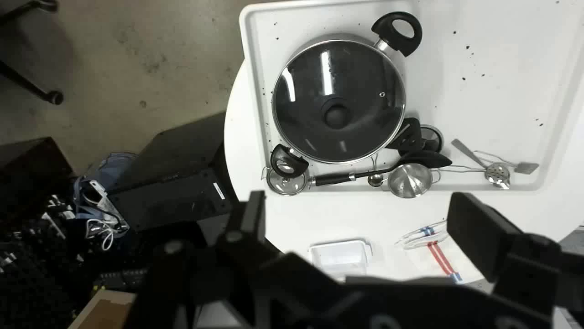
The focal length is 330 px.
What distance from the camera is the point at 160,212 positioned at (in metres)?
1.368

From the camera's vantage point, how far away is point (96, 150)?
1836mm

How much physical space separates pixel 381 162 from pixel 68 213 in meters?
1.671

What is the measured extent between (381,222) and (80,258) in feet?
5.624

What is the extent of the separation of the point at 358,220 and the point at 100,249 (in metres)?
1.562

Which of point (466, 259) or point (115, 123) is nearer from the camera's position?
point (466, 259)

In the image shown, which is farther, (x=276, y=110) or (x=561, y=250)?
(x=276, y=110)

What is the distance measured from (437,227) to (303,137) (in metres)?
0.471

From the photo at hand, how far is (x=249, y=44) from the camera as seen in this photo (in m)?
0.693

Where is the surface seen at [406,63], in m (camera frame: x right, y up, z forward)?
(0.234, 0.207, 0.683)

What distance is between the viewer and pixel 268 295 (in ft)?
0.306

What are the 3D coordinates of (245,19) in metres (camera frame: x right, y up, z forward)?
(-0.092, 0.287, 0.661)

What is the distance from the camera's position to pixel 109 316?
1455 mm

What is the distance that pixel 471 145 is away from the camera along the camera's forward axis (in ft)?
2.488

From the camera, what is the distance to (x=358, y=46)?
0.570 meters

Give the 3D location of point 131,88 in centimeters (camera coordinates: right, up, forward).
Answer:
(-77.6, 36.8, 161.5)

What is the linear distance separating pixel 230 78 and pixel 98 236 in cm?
110.9

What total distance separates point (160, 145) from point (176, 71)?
352mm

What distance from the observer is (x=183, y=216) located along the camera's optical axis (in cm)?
136.1

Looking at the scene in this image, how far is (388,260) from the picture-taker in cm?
97.9

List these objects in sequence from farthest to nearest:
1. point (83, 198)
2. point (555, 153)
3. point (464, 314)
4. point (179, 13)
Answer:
1. point (83, 198)
2. point (179, 13)
3. point (555, 153)
4. point (464, 314)

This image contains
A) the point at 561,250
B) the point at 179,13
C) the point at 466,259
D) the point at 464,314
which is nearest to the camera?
the point at 464,314
